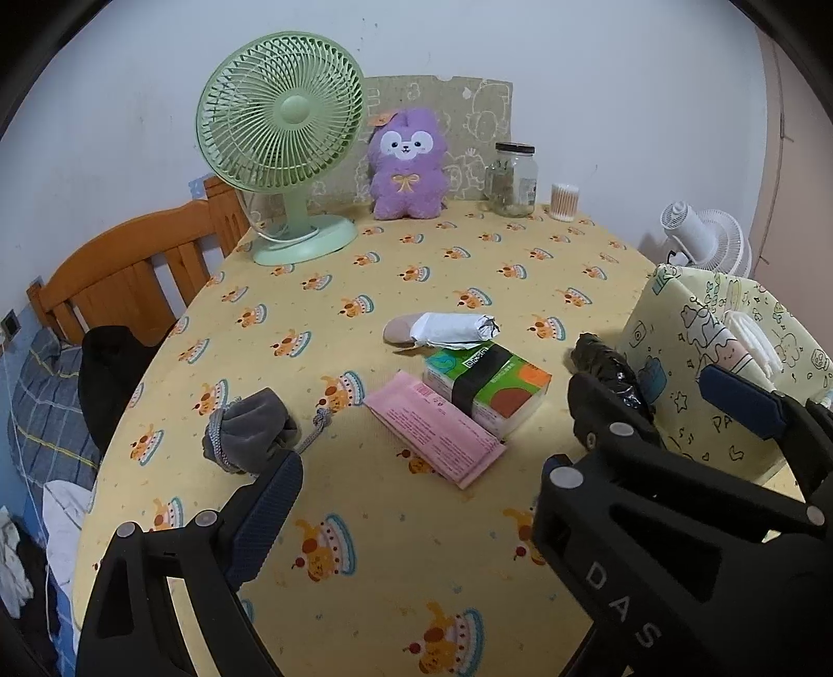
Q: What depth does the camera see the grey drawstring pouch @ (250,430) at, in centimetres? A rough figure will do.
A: around 16cm
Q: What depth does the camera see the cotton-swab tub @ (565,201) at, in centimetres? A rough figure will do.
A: around 51cm
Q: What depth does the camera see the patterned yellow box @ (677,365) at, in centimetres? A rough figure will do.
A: around 16cm
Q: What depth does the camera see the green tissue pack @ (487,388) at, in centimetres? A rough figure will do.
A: around 20cm
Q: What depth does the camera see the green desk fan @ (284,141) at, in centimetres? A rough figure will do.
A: around 27cm
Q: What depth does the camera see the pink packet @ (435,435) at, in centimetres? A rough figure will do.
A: around 19cm
